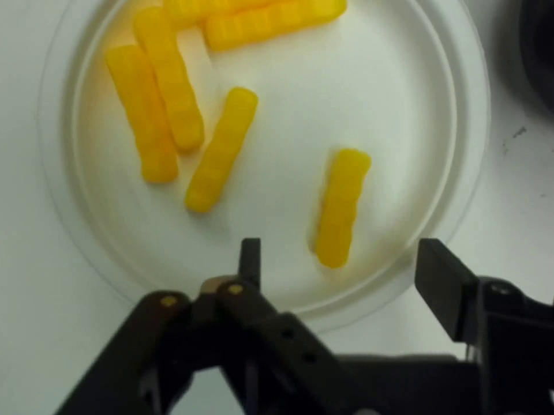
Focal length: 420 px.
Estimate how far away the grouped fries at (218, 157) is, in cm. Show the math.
Real size ~ 5.3 cm
Edges: (195, 212), (247, 90)
Apparent size = sqrt((247 - 195)**2 + (212 - 90)**2) = 133 px
Distance = focal length * real size / apparent size = 420 * 5.3 / 133 = 16.7 cm
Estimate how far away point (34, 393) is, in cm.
20.8
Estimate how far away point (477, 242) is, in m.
0.21
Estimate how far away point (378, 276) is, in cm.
19.1
